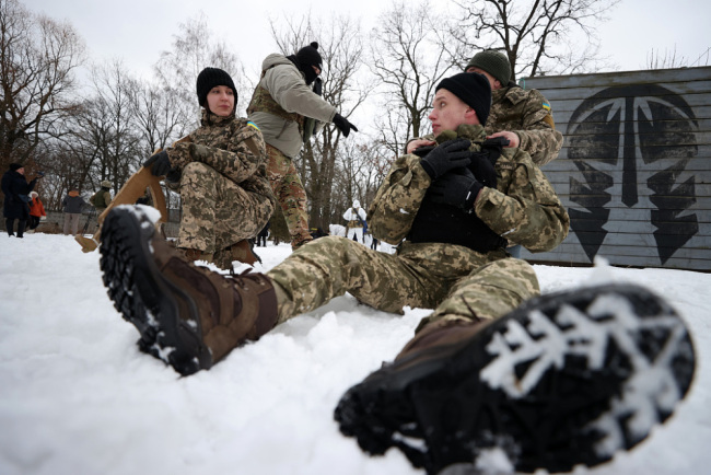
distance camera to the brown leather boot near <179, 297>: 66.9 cm.
